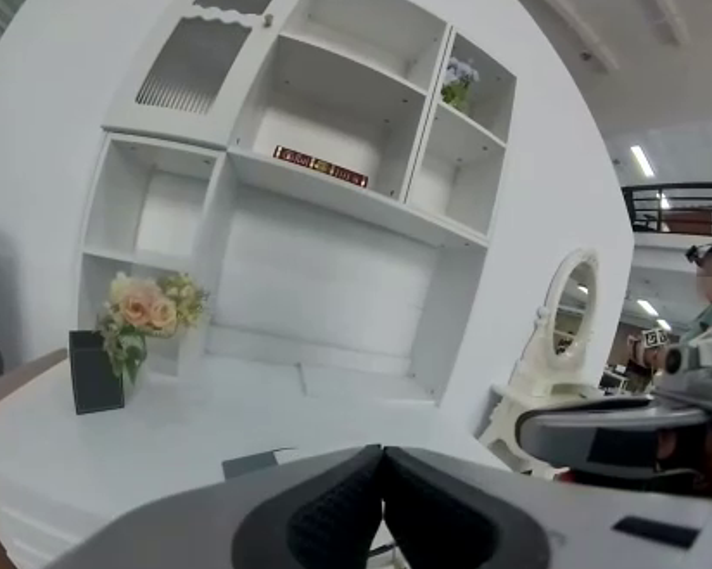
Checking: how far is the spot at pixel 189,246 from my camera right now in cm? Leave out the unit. 70.7
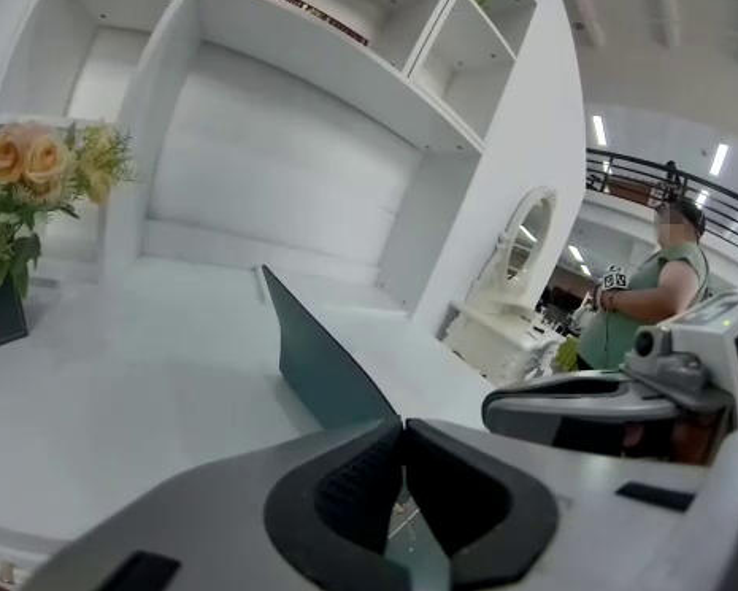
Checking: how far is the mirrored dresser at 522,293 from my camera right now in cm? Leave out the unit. 152.4
